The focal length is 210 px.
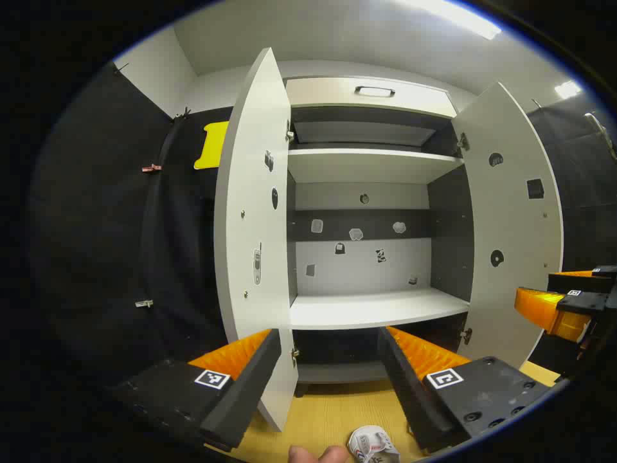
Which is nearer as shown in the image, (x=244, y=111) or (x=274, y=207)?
(x=244, y=111)

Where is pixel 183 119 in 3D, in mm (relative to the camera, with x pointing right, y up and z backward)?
(-748, 733, -860)

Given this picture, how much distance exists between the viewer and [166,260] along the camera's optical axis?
80.1 cm

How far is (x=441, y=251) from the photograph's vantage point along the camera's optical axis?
586mm

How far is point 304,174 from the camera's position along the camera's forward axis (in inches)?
25.26

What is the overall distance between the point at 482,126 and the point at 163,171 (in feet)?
4.199

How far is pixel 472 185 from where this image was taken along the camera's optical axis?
1.280ft

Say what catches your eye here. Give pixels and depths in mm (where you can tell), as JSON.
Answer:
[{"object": "white shoe cabinet", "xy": [367, 308], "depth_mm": 504}, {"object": "dark handle", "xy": [375, 91], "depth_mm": 441}, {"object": "yellow wooden floor", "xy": [328, 411]}]

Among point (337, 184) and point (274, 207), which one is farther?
point (337, 184)

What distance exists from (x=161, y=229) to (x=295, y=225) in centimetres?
67.0

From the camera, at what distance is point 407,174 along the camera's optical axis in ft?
1.953

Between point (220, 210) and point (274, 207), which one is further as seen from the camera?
point (274, 207)

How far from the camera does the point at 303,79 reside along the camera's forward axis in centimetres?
46.5

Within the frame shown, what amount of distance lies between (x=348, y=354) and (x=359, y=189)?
64.0 centimetres

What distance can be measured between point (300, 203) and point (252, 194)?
1.595ft

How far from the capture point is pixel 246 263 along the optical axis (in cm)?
22.9

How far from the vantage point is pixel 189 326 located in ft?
2.568

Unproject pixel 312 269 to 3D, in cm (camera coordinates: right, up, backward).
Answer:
(1.1, -15.3, -71.1)
